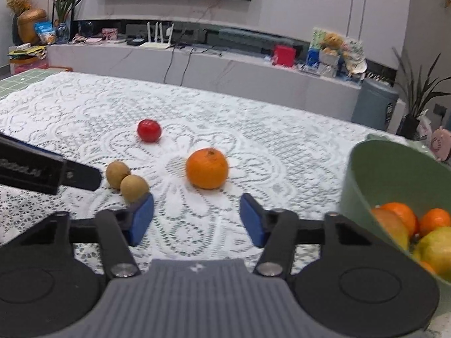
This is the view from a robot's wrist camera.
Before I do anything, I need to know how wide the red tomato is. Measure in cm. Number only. 3
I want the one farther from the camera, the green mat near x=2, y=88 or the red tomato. green mat
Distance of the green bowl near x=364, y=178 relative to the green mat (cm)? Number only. 75
